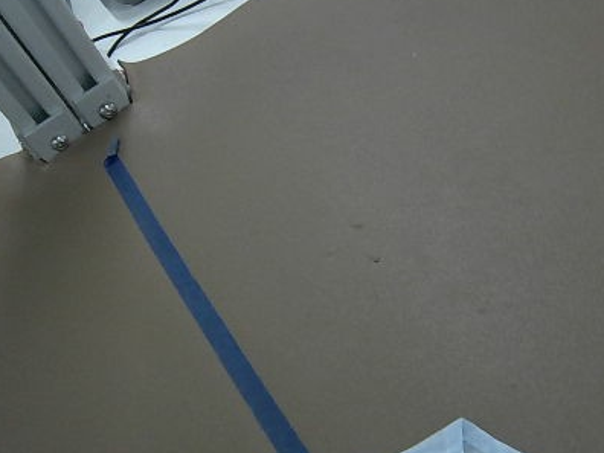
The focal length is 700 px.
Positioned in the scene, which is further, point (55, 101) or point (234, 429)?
point (55, 101)

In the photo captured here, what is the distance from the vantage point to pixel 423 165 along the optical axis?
1.076ft

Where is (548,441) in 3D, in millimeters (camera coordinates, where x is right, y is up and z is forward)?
(84, -73, 239)

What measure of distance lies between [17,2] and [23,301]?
0.148 m

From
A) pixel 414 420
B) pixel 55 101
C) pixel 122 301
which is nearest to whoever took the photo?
pixel 414 420

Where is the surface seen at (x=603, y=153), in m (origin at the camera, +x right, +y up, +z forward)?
(0.126, 0.030, 0.302)

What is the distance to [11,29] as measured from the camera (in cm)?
35.9

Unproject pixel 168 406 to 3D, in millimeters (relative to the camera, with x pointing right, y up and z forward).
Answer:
(-56, -76, 292)

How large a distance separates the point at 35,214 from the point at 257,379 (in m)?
0.180

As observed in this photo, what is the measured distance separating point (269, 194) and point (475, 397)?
143 mm

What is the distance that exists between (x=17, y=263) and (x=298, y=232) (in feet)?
0.520

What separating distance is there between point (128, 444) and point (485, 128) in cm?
21.1

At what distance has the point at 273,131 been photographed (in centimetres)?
37.2

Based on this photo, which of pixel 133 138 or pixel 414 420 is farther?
pixel 133 138

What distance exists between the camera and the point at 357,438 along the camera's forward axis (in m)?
0.259

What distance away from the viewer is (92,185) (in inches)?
15.36

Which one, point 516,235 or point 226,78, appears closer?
point 516,235

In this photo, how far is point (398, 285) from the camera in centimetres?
29.4

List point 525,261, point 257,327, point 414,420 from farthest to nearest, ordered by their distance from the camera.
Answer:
point 257,327
point 525,261
point 414,420

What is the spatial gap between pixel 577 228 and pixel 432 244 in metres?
0.057

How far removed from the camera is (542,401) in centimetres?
24.8

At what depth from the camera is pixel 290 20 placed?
0.424 metres

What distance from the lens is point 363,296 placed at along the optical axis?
296 mm
